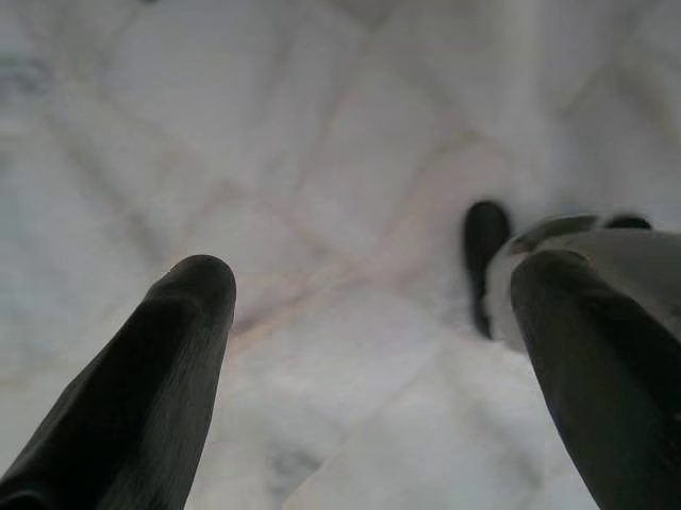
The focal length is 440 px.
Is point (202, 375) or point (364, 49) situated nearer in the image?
point (202, 375)

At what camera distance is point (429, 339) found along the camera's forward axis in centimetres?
61.6

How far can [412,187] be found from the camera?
595 millimetres

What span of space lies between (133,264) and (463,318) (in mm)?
499

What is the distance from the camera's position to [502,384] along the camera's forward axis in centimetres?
61.4

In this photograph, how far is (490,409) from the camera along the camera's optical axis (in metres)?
0.620

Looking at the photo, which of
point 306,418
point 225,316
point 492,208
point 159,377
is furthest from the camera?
point 306,418

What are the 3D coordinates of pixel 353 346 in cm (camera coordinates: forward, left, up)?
(62.7, -1.5, -13.8)

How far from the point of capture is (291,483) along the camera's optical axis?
65.8cm

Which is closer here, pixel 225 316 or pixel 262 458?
pixel 225 316

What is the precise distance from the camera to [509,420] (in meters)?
0.619

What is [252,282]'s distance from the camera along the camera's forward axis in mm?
632

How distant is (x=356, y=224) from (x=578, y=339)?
1.759 feet

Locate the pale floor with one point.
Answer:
(320, 128)

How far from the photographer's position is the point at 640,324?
6.9 centimetres

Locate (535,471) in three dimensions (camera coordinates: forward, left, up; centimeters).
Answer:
(62.5, -28.2, -32.2)

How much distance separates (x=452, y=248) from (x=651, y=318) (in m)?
0.538
